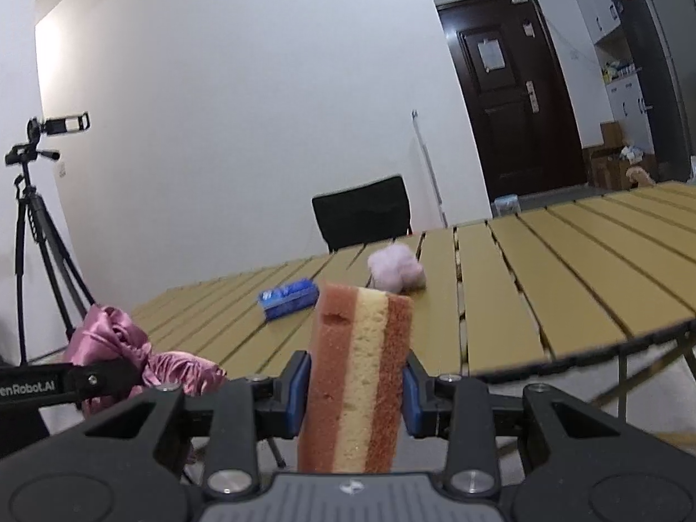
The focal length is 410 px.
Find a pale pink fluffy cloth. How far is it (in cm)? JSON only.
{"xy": [396, 272], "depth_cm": 45.0}
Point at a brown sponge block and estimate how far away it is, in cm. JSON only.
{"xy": [359, 347], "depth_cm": 12.6}
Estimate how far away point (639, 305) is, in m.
0.261
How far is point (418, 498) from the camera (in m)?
0.053
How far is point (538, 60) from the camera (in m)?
3.592
